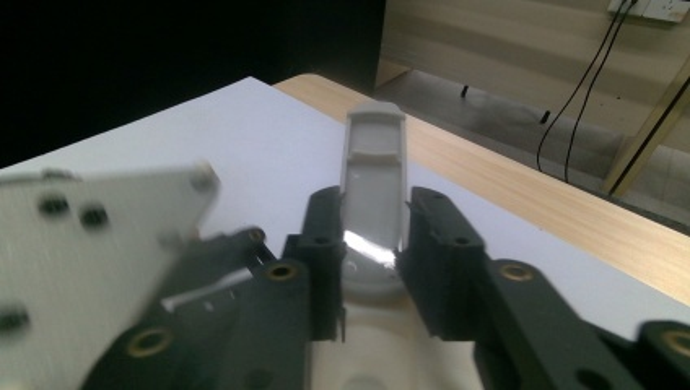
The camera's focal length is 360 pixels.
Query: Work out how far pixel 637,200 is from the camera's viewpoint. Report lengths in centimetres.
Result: 129.0 cm
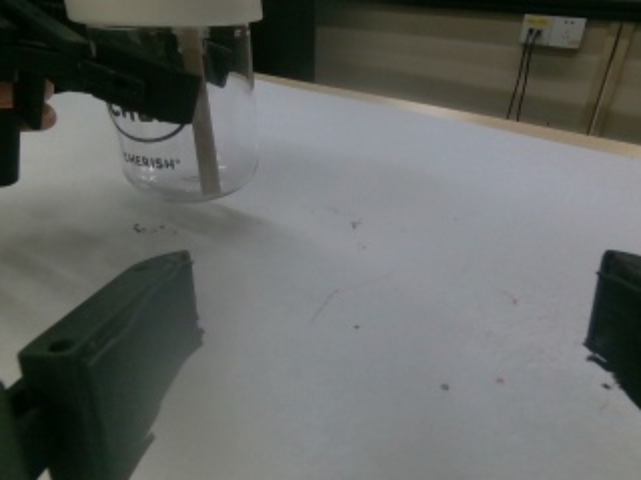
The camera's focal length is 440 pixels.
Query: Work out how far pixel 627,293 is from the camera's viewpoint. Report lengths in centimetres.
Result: 7.5 cm
